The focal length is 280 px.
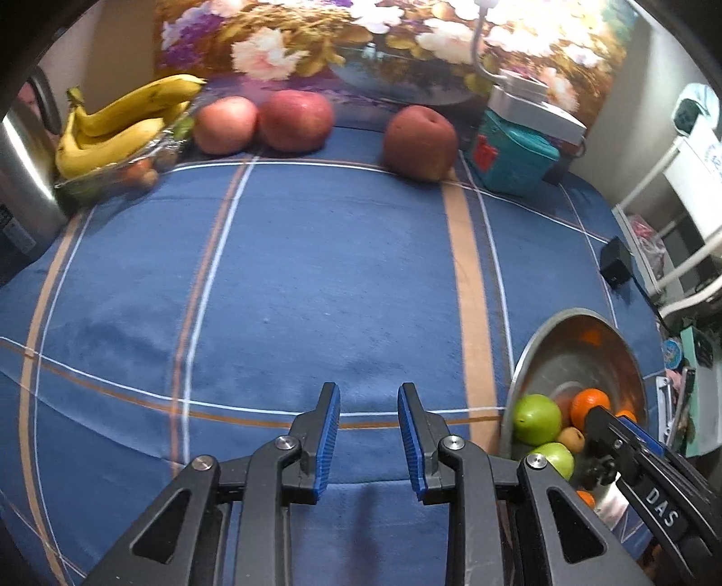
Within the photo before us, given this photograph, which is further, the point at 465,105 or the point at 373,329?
the point at 465,105

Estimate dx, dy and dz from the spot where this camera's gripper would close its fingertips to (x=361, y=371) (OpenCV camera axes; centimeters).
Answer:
(-0.2, 0.0, 4.5)

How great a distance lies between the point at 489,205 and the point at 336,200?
163 mm

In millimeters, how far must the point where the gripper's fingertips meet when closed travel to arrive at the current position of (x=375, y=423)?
47

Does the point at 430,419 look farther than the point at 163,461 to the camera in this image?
No

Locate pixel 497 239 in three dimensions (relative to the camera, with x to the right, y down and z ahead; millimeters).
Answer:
(129, -76, 243)

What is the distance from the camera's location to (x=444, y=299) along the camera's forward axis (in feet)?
0.676

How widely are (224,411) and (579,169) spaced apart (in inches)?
25.65

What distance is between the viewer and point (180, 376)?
15.2cm

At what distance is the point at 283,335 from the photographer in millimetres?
176

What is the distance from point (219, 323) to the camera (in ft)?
0.560

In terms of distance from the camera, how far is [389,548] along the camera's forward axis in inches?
5.25

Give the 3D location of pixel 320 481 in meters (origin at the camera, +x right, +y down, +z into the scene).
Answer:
(-0.013, 0.047, 0.068)

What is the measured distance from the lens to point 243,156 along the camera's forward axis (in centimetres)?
23.1

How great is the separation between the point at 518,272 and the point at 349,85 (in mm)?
270

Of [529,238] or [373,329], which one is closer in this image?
[373,329]

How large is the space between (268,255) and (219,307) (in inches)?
2.09

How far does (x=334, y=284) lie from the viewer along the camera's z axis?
0.641 feet

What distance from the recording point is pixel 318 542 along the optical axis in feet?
0.425

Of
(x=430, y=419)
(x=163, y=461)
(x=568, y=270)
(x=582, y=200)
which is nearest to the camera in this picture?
(x=430, y=419)

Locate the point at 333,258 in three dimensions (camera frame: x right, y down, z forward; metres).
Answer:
(-0.024, -0.044, 0.203)

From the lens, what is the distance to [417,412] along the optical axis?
0.094 meters

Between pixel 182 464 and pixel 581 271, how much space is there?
0.432 meters

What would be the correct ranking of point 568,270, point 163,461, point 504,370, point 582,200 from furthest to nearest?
point 582,200 > point 568,270 > point 504,370 > point 163,461

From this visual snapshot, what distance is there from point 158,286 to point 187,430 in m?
0.112

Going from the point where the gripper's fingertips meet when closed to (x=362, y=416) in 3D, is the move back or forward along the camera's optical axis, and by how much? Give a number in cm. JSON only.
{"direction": "forward", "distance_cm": 3.5}

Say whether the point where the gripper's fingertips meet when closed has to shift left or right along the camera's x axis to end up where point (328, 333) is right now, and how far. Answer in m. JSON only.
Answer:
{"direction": "left", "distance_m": 0.024}
